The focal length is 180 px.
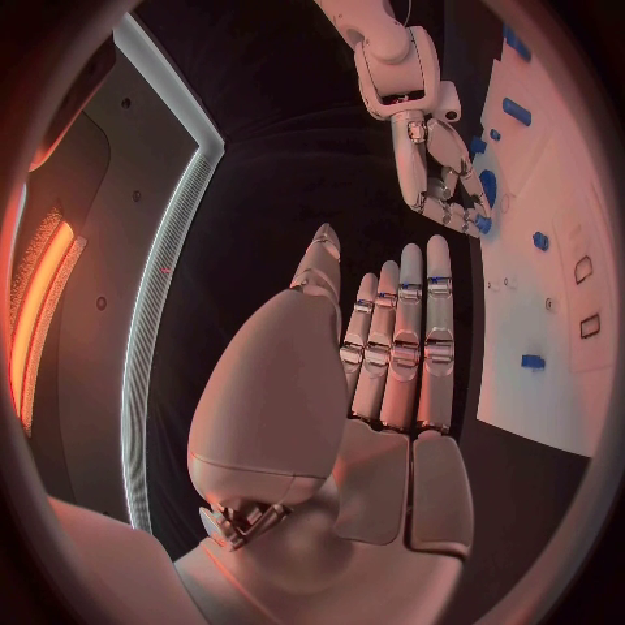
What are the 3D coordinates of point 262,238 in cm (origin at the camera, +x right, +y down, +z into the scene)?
(-26.0, -28.8, 82.1)

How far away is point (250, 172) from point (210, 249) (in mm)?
492

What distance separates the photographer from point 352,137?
2.593ft

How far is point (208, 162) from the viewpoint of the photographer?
3.731 feet

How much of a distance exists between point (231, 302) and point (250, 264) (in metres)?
0.173

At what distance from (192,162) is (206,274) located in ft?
2.815

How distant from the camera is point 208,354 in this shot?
0.785 meters

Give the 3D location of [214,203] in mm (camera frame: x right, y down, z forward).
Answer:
(-735, -632, 1078)

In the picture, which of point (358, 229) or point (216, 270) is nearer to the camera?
point (358, 229)

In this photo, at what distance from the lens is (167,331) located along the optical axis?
3.167 feet

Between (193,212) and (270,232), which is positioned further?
(193,212)

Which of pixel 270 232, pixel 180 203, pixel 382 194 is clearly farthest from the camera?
pixel 180 203

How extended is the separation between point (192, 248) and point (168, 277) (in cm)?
26.8

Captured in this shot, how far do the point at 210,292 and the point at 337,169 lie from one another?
836 millimetres

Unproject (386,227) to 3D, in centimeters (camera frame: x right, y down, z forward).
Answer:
(27.0, -26.3, 62.6)

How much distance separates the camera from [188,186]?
104.4 centimetres

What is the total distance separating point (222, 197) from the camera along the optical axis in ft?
3.472

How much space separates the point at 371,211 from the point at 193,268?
1.073 meters

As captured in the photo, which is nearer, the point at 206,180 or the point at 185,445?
the point at 185,445

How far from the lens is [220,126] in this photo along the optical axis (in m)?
1.127

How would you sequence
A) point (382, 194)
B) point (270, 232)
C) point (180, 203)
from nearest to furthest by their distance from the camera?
point (382, 194) → point (270, 232) → point (180, 203)

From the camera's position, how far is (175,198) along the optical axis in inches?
38.65

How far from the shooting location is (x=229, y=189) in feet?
3.443
